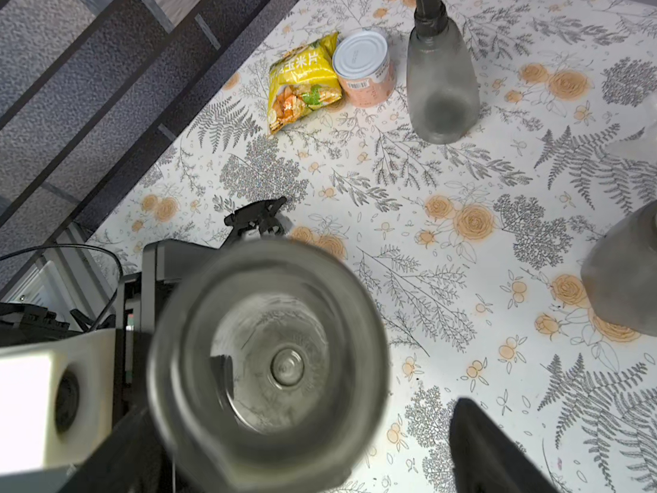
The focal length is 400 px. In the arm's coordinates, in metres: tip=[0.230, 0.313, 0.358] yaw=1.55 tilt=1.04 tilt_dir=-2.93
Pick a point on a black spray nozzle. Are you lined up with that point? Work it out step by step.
Black spray nozzle: at (428, 5)
Where the gripper would land if lowered vertically: (435, 443)
Offset right in the image ≈ 0.060 m
Offset up in the image ≈ 0.322 m
Image right, in the arm's axes = (cos(yaw), sin(yaw)) = (cos(1.55), sin(1.55)) = (0.021, 1.000)
Image up, in the arm's axes = (-sin(yaw), cos(yaw)) = (-1.000, 0.021)
Move = offset right · image right + offset up · image up = 0.060 · (0.021, 1.000) + 0.322 · (-1.000, 0.021) = (-0.321, 0.067) m
Goal = tip + move = (0.230, 0.313) + (-0.321, 0.067) = (-0.091, 0.380) m
Distance to move = √((-0.321)² + 0.067²) = 0.328 m
Lined up (within 0.02 m)? 0.328 ≥ 0.02, so no
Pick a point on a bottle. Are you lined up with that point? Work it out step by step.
Bottle: at (440, 69)
Where the gripper would land if lowered vertically: (435, 443)
Offset right in the image ≈ 0.064 m
Offset up in the image ≈ 0.308 m
Image right, in the arm's axes = (cos(yaw), sin(yaw)) = (cos(1.55), sin(1.55)) = (0.021, 1.000)
Image up, in the arm's axes = (-sin(yaw), cos(yaw)) = (-1.000, 0.021)
Move = offset right · image right + offset up · image up = 0.064 · (0.021, 1.000) + 0.308 · (-1.000, 0.021) = (-0.307, 0.070) m
Goal = tip + move = (0.230, 0.313) + (-0.307, 0.070) = (-0.077, 0.383) m
Distance to move = √((-0.307)² + 0.070²) = 0.315 m
Lined up (within 0.02 m)? 0.315 ≥ 0.02, so no
